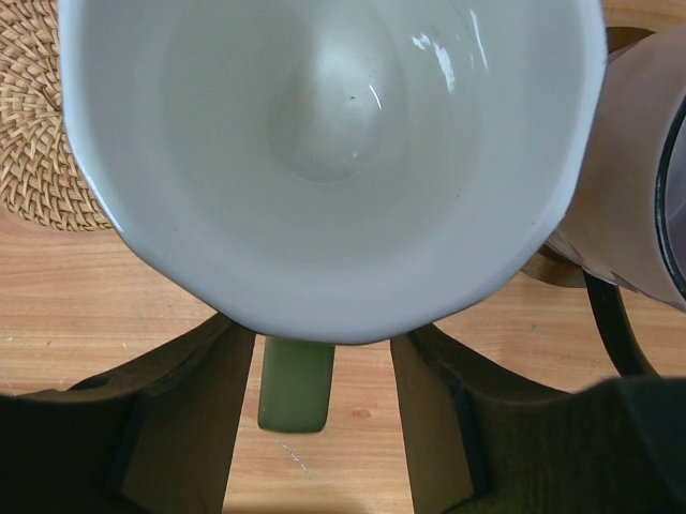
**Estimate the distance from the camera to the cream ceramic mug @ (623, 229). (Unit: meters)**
0.108

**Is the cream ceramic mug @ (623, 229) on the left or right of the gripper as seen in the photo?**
right

